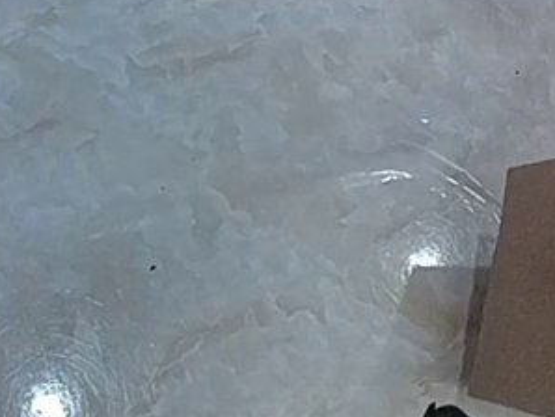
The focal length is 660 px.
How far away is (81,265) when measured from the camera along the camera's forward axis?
28.1 cm

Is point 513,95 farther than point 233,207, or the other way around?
point 513,95

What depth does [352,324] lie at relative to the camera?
0.29 m

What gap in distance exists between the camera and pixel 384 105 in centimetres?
35.8

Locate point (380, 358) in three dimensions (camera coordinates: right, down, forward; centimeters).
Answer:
(4.7, 6.8, 29.1)

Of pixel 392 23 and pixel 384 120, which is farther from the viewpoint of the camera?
pixel 392 23

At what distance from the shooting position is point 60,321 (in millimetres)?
267

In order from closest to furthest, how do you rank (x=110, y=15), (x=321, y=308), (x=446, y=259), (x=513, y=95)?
1. (x=321, y=308)
2. (x=446, y=259)
3. (x=110, y=15)
4. (x=513, y=95)

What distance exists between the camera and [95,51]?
335 mm

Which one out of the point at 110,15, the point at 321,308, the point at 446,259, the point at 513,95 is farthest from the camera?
the point at 513,95

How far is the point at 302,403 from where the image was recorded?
27.4 cm

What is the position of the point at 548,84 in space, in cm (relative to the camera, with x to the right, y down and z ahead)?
(17.5, -7.4, 39.4)

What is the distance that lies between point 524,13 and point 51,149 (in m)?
0.32

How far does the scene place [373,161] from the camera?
33.8cm

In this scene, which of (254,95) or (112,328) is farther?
(254,95)

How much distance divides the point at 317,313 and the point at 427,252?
66 mm

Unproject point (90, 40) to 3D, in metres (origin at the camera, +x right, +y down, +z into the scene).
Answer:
(-0.101, -0.091, 0.337)

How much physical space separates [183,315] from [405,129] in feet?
0.52

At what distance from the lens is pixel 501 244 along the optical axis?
27.5 cm

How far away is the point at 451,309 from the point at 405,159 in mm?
84

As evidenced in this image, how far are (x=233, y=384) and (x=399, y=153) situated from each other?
5.91 inches

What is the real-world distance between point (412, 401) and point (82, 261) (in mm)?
159

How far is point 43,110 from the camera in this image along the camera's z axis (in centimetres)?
31.1
